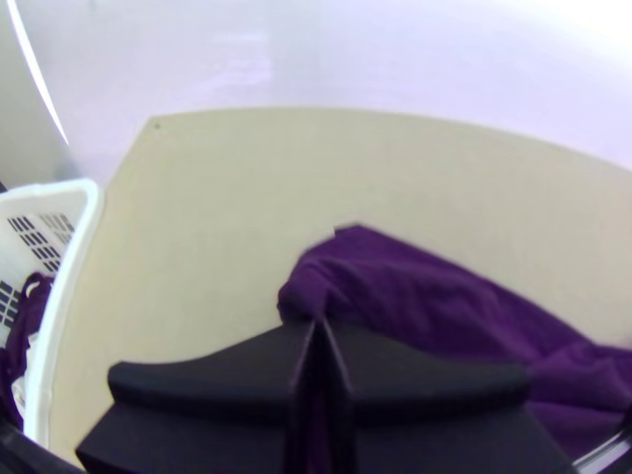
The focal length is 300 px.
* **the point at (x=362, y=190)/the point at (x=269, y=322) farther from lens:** The point at (x=362, y=190)
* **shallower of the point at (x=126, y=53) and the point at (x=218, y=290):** The point at (x=218, y=290)
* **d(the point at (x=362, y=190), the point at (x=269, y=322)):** 14.2 cm
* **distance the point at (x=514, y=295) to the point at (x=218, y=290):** 22.3 cm
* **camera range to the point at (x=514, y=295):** 18.9 cm
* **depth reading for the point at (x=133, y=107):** 46.5 cm
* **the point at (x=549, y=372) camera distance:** 15.2 cm
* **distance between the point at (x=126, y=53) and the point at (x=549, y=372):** 67.6 cm
